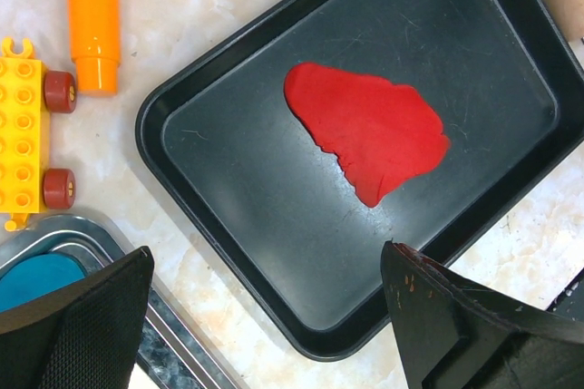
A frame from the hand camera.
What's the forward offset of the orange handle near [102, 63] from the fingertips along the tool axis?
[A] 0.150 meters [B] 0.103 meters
A
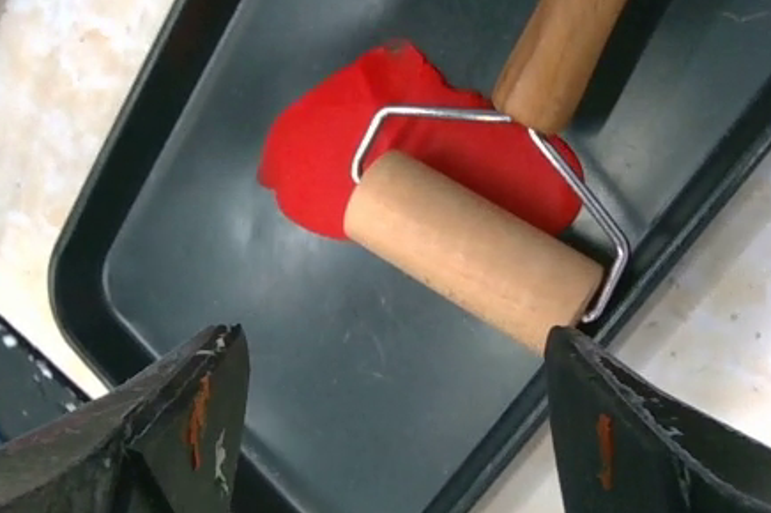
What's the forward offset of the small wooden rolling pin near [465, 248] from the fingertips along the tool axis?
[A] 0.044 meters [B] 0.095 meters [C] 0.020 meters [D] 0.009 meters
B
